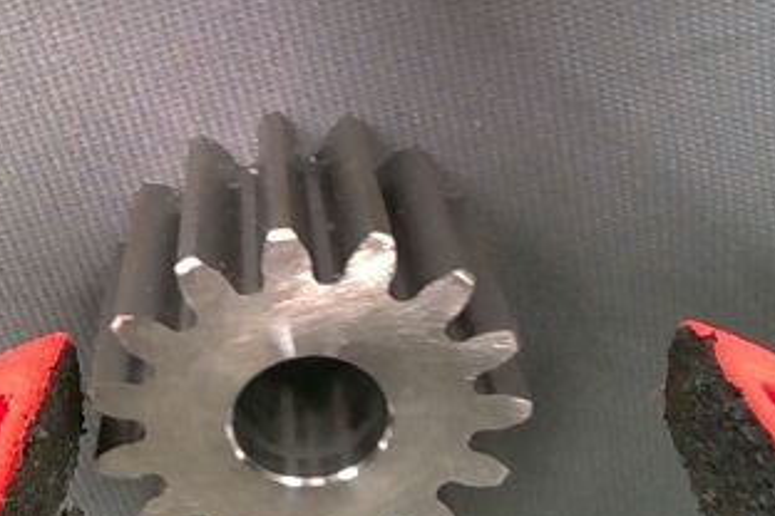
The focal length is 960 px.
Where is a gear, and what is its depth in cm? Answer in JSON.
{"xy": [309, 343], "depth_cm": 8.4}
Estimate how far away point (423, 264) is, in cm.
8.6
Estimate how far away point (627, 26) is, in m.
0.101
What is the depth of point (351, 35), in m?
0.099
